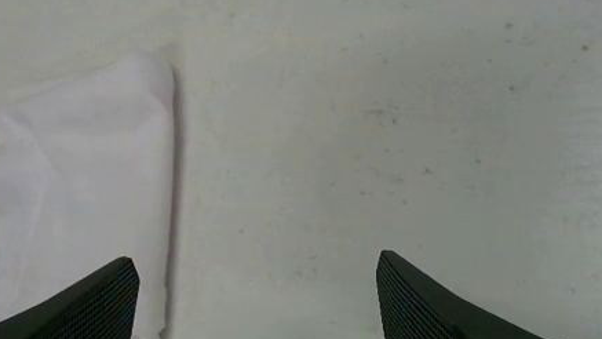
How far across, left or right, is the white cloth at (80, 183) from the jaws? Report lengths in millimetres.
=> Left by 109 millimetres
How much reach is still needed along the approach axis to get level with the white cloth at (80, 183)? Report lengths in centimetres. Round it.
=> 13 centimetres
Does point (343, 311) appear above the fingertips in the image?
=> No
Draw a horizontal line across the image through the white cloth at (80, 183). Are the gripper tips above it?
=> No
